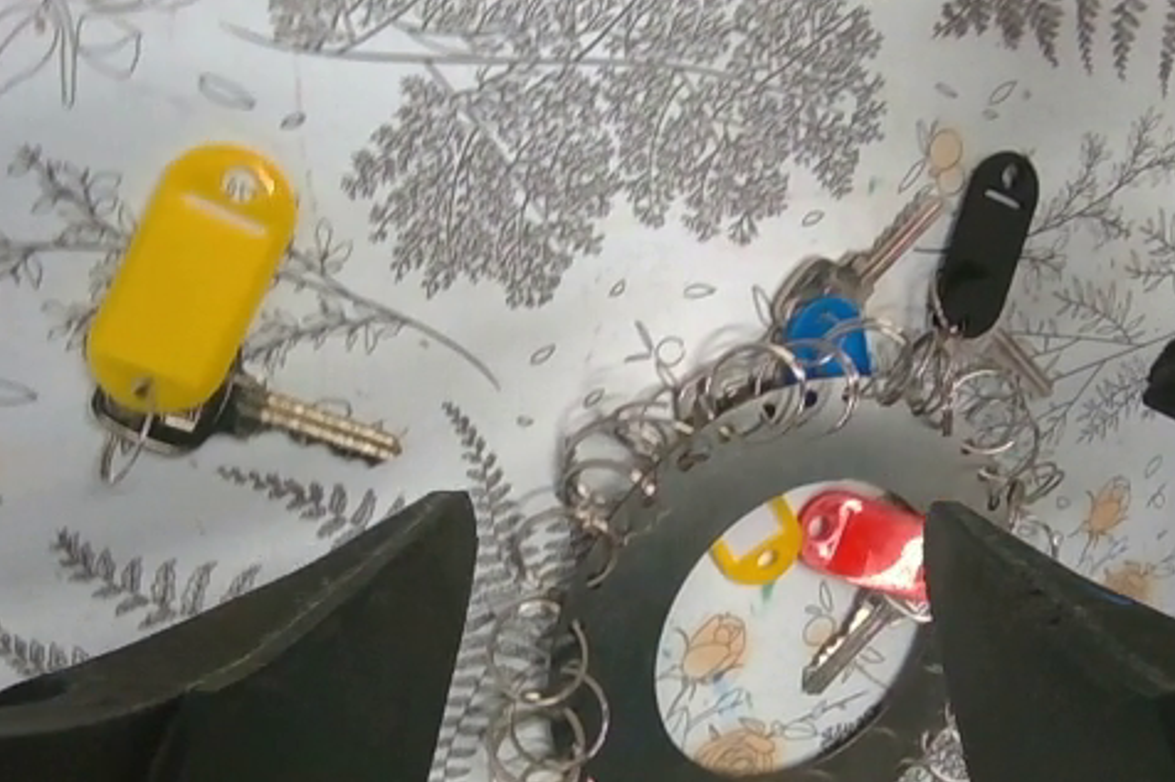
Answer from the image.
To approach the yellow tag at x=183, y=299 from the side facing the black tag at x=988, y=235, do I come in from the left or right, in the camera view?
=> Right.
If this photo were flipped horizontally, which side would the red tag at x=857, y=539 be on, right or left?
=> Left.
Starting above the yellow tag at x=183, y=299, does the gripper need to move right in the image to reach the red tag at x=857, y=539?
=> Yes.
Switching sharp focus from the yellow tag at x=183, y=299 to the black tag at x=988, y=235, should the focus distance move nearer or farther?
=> Farther.
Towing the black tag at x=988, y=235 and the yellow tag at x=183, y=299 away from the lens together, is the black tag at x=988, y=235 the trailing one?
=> No.
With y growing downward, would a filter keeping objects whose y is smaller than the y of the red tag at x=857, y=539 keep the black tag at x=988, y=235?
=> Yes.
